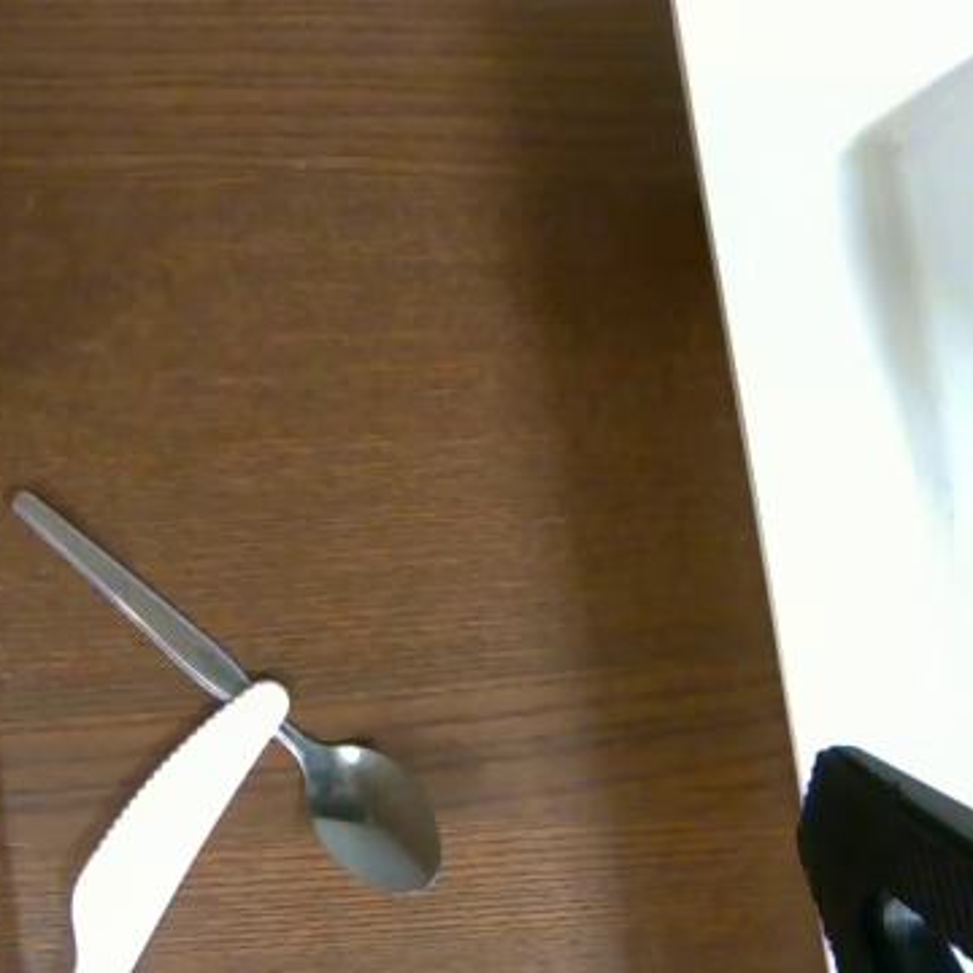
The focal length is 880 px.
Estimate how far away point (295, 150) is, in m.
0.24
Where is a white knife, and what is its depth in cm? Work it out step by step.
Pixel: (150, 850)
Endpoints: (132, 800), (201, 842)
Size in pixels = sqrt((201 - 132)^2 + (842 - 800)^2) = 81 px
Physical size: about 2.0 cm
Distance = focal length * physical size / size in pixels = 880 * 2.0 / 81 = 21.7 cm
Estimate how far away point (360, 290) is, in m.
0.24
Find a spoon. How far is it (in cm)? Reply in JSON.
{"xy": [377, 828], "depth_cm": 21.0}
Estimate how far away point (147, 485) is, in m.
0.23
